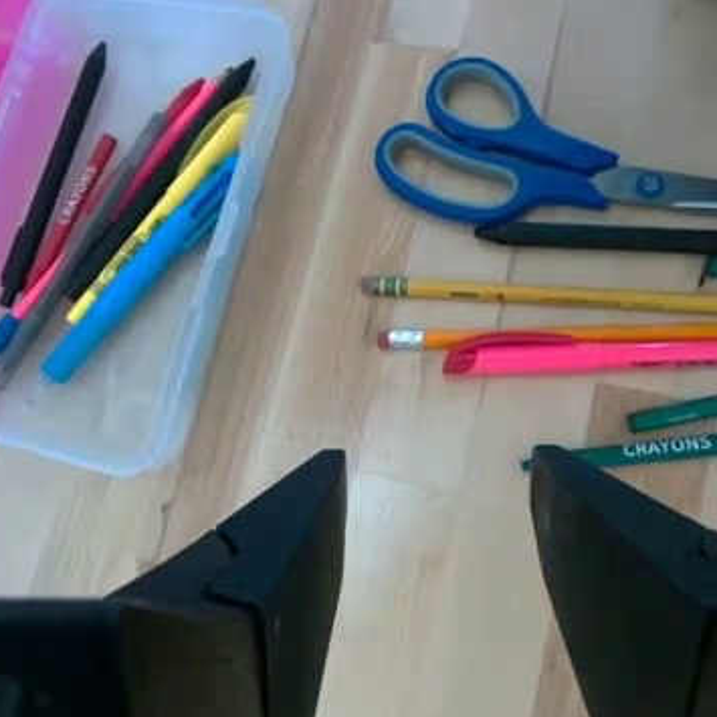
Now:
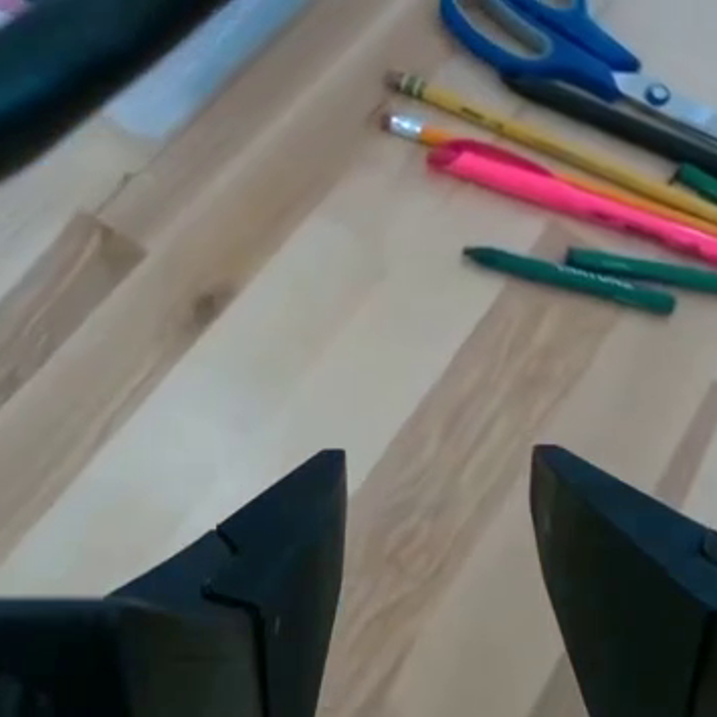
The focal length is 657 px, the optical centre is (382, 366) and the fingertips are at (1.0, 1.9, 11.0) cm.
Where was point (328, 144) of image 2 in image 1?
[337, 389]
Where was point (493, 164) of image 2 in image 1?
[513, 353]
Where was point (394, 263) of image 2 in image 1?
[458, 499]
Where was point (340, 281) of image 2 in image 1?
[414, 541]
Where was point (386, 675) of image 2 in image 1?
out of view
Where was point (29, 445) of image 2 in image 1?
out of view
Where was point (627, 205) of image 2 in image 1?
[667, 340]
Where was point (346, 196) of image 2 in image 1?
[380, 441]
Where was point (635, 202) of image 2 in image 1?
[675, 334]
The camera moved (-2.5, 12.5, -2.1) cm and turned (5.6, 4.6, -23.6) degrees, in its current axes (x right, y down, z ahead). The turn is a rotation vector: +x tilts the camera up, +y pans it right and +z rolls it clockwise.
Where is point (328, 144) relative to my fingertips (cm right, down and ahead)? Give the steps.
Same point in image 1: (337, 389)
Lens distortion: small
With the camera's turn undone = (337, 389) rotated by (-5.6, -4.6, 23.6) degrees = (266, 421)
Disparity in y = 421 - 144 = 277 px
Pixels from centre = 421 - 366 = 55 px
Depth = (focal length · move down - pixels from centre · move ahead) / disparity = (657 · 12.5 - 55 · (-2.1)) / 277 = (8212.5 - (-115.5)) / 277 = 8328 / 277 = 30.1 cm
Right of the camera = (x - centre x) · depth / focal length = (328 - 382) · 30.1 / 657 = -2.5 cm
Down from the camera = (y - centre y) · depth / focal length = (144 - 366) · 30.1 / 657 = -10.2 cm
From the fingertips = (right, down, depth) - fingertips = (-2.5, -10.2, 30.1) - (1.0, 1.9, 11.0) = (-3.5, -12.1, 19.1) cm
Between the fingers? no
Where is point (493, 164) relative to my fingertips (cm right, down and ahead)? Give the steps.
Same point in image 1: (513, 353)
Lens distortion: small
With the camera's turn undone = (513, 353) rotated by (-5.6, -4.6, 23.6) degrees = (442, 458)
Disparity in y = 458 - 164 = 294 px
Pixels from centre = 458 - 366 = 92 px
Depth = (focal length · move down - pixels from centre · move ahead) / disparity = (657 · 12.5 - 92 · (-2.1)) / 294 = (8212.5 - (-193.2)) / 294 = 8405.7 / 294 = 28.6 cm
Right of the camera = (x - centre x) · depth / focal length = (493 - 382) · 28.6 / 657 = 4.8 cm
Down from the camera = (y - centre y) · depth / focal length = (164 - 366) · 28.6 / 657 = -8.8 cm
From the fingertips = (right, down, depth) - fingertips = (4.8, -8.8, 28.6) - (1.0, 1.9, 11.0) = (3.8, -10.7, 17.6) cm
Between the fingers? no
